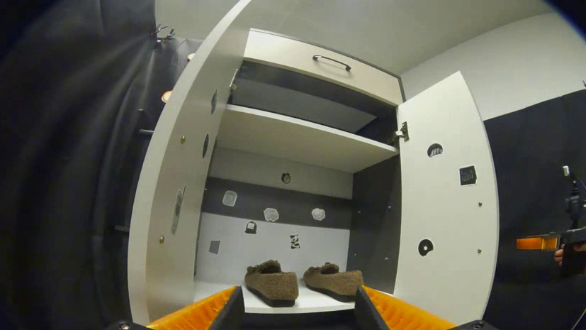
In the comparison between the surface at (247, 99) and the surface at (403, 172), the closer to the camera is the surface at (403, 172).
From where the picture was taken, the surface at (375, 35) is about 63.8 inches away.
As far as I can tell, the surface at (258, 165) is 27.2 inches from the camera.
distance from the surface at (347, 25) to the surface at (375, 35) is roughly 10.7 inches
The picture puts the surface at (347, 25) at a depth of 62.2 inches.
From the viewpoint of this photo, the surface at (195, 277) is 19.4 inches away.
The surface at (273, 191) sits 26.8 inches from the camera.
